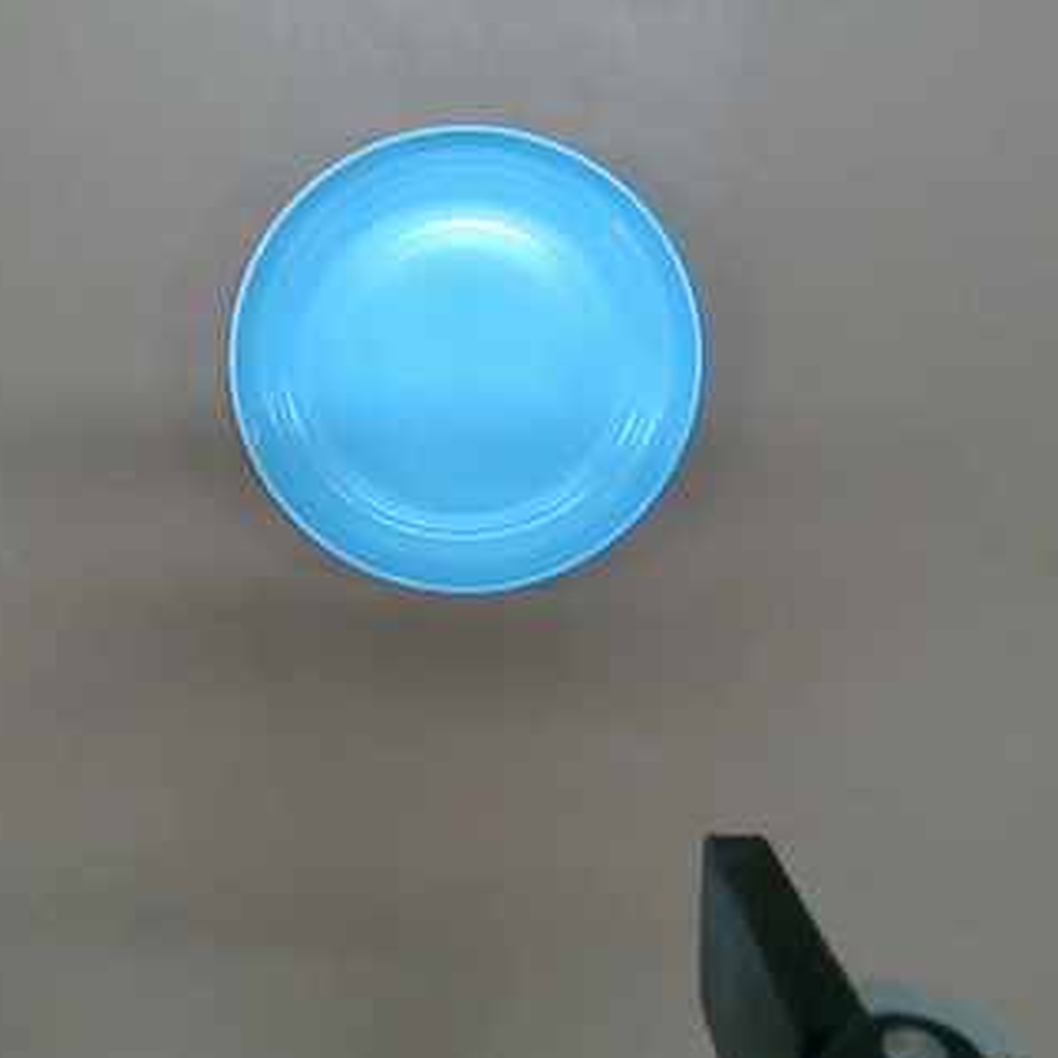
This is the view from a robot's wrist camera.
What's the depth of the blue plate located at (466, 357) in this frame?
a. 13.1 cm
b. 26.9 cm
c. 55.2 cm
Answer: c
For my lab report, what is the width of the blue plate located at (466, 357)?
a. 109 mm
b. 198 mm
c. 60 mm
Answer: b
